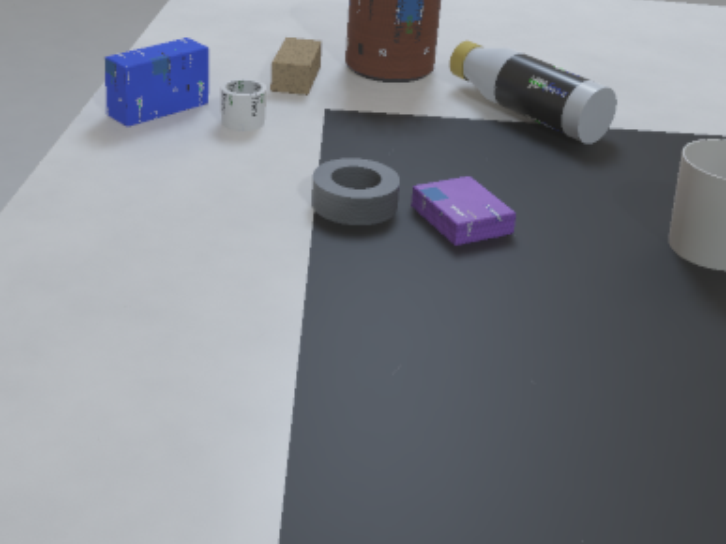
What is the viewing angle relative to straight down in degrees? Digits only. 59
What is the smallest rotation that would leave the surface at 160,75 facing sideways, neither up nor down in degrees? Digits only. 0
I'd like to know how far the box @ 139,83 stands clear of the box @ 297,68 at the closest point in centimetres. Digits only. 5.4
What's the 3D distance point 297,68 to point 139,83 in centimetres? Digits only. 13.0
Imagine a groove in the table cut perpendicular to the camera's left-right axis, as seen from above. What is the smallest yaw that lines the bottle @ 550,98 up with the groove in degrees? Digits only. 44
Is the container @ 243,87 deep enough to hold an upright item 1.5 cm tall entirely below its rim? Yes.
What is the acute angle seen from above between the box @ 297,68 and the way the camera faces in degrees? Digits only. 5
